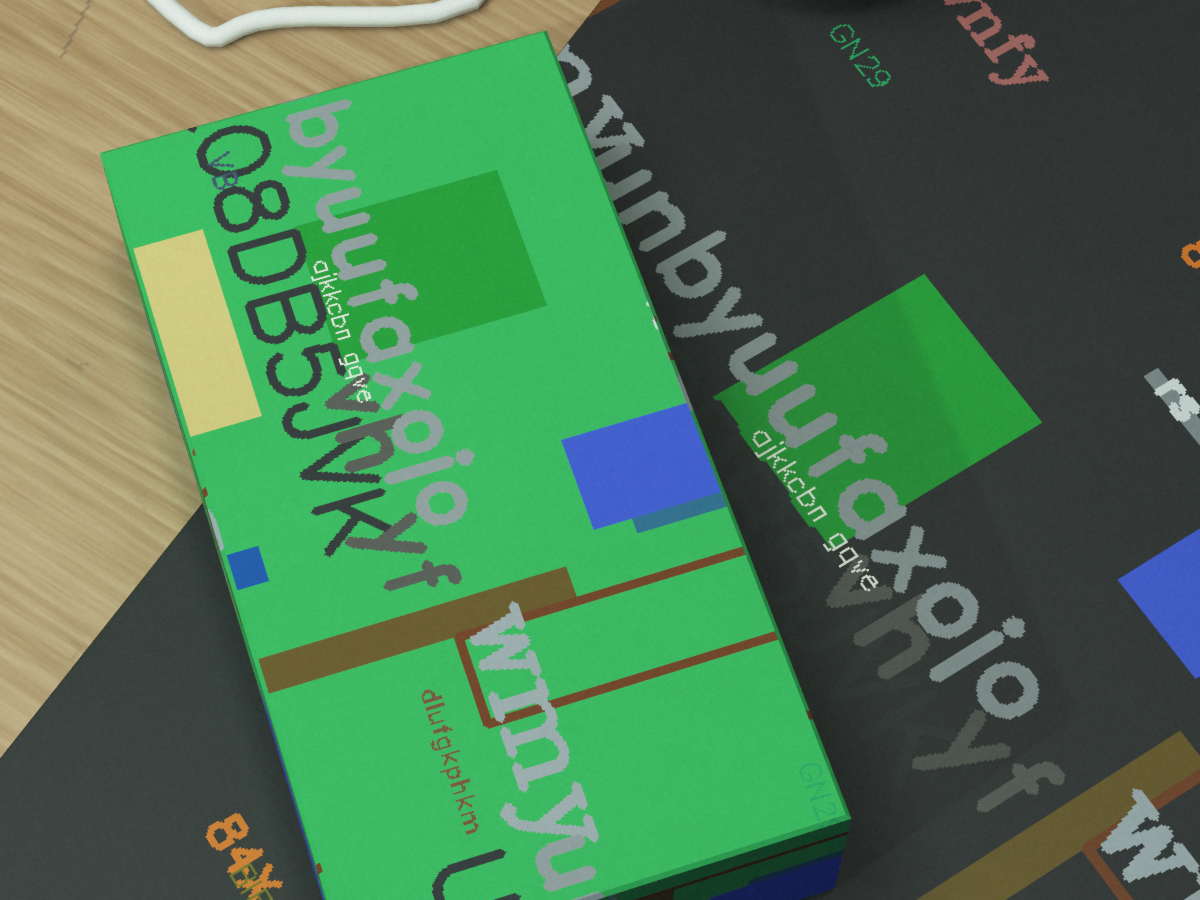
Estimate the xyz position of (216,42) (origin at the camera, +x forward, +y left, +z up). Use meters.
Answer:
(0.637, 0.080, 0.085)

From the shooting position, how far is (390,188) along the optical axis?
0.58 metres

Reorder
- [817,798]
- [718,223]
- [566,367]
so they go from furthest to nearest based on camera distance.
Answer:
[718,223], [566,367], [817,798]

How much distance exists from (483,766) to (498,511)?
4.9 centimetres

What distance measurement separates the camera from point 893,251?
619mm

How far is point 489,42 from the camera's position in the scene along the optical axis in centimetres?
64.1

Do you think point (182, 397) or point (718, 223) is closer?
point (182, 397)

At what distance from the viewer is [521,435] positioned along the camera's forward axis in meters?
0.56

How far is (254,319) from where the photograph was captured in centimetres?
56.5

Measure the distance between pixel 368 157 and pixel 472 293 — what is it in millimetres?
36

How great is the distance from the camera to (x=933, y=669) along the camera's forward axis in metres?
0.58

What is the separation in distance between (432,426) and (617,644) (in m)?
0.05

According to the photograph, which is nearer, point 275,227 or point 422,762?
point 422,762

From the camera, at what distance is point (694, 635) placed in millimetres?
538

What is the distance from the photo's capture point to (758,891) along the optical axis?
21.44 inches

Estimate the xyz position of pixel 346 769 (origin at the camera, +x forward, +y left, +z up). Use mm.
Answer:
(527, 44, -55)

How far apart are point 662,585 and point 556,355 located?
0.164 feet

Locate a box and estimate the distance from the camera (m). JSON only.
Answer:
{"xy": [470, 501], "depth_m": 0.549}
